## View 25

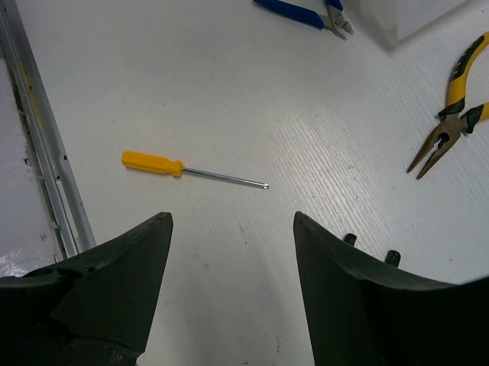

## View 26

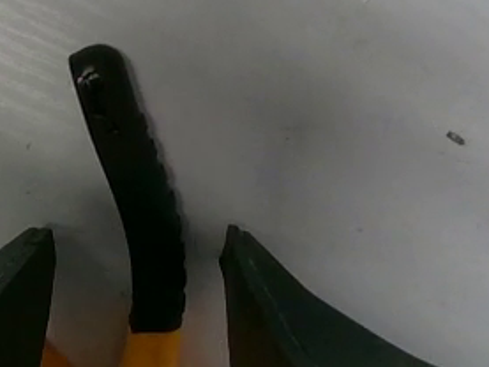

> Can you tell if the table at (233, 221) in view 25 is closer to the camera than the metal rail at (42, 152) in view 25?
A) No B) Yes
B
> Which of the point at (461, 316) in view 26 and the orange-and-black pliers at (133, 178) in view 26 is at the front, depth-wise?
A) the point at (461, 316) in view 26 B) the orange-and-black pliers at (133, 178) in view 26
B
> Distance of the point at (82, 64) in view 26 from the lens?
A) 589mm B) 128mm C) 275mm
B
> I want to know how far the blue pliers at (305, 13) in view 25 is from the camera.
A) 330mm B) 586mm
A
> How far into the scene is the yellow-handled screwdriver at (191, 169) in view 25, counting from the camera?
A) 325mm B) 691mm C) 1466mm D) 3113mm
A
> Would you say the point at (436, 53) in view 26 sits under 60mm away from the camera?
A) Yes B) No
B
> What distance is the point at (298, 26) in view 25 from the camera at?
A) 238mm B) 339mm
B
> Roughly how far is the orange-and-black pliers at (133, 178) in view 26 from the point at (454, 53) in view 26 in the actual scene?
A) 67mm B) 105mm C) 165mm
A
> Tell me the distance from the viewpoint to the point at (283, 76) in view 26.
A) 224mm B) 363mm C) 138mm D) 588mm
C
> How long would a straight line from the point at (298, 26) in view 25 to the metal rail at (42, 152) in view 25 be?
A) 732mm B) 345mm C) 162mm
B
